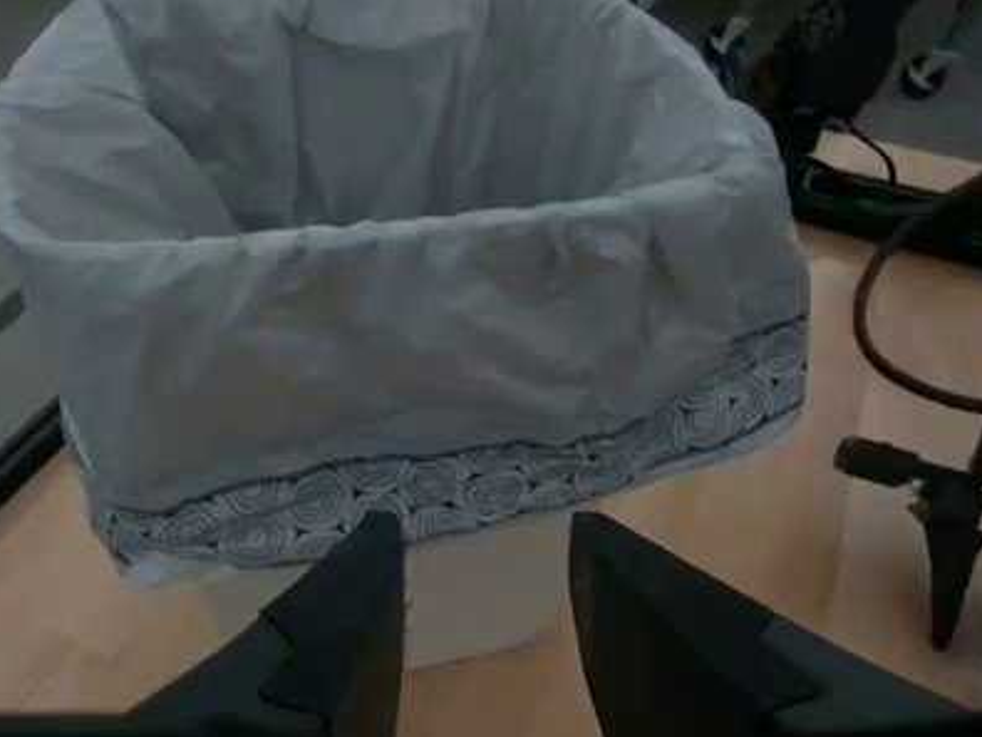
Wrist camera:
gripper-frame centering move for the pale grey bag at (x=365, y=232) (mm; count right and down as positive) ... -24, -29
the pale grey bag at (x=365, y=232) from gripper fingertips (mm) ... 112
